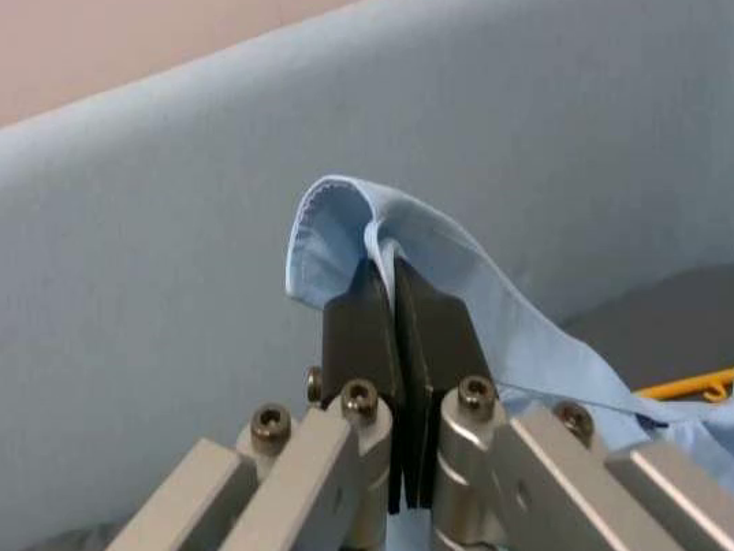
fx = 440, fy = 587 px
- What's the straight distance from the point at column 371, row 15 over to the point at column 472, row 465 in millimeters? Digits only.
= 470
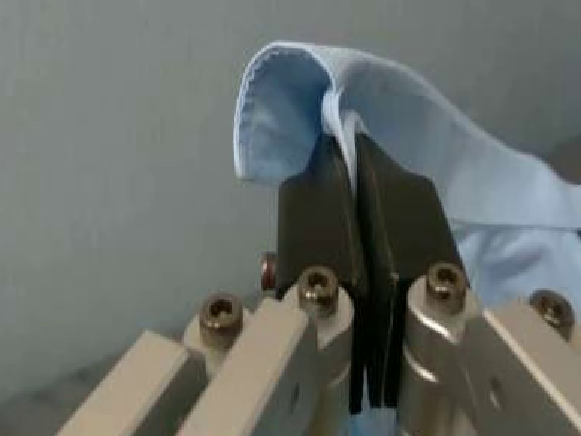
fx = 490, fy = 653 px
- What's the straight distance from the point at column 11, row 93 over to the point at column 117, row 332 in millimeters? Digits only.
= 226
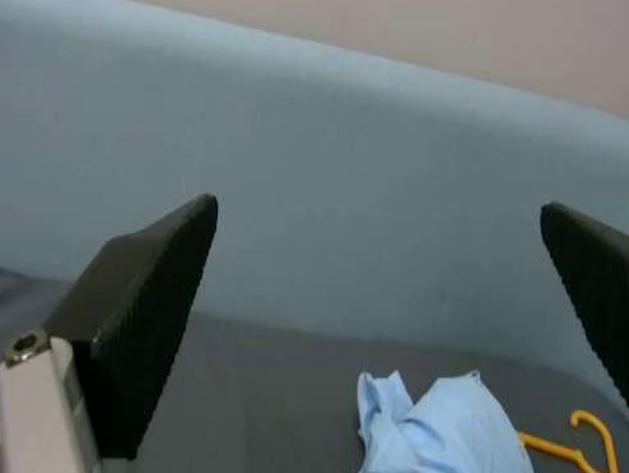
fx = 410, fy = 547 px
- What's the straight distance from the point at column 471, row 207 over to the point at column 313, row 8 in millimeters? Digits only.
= 391
